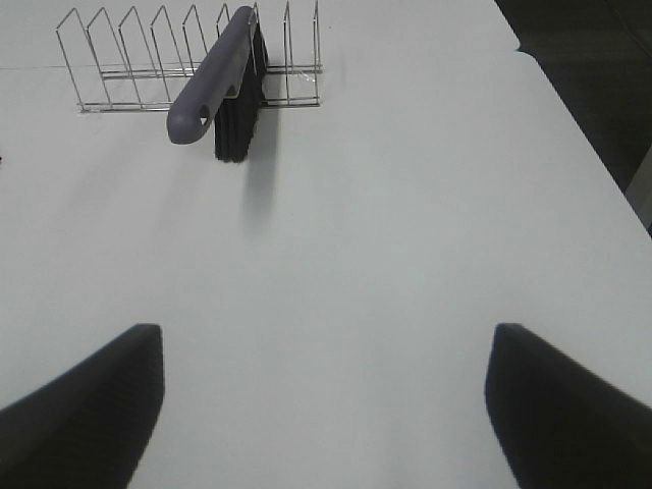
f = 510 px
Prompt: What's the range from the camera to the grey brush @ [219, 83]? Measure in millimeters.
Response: 450 mm.

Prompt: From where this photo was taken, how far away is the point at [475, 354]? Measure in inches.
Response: 15.4 in.

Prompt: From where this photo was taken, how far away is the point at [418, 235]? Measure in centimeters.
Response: 47.6 cm.

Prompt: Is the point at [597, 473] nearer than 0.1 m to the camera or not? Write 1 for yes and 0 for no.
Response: 1

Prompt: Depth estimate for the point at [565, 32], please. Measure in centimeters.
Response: 228.0 cm.

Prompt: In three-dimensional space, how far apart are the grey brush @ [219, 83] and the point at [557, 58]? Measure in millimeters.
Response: 2057 mm.

